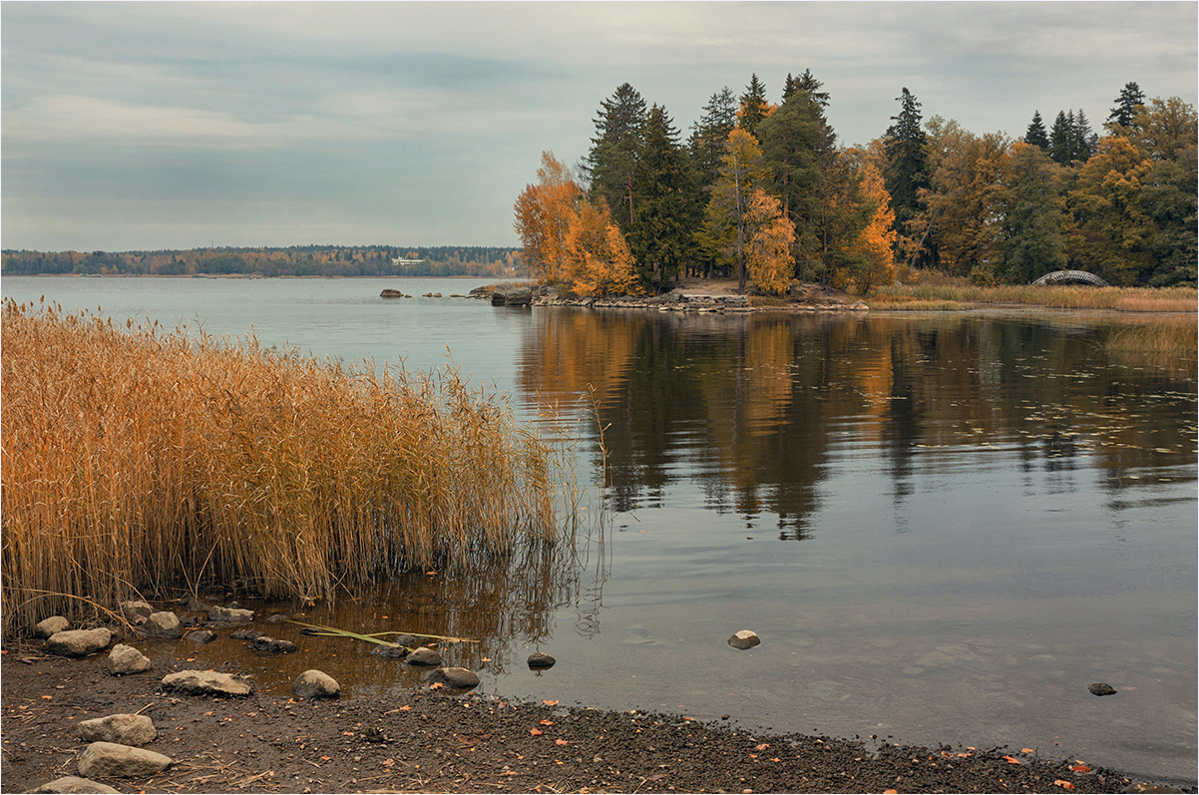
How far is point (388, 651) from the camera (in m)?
7.578
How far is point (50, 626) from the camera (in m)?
7.625
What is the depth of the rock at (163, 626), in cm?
786.3
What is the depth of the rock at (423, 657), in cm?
740.6
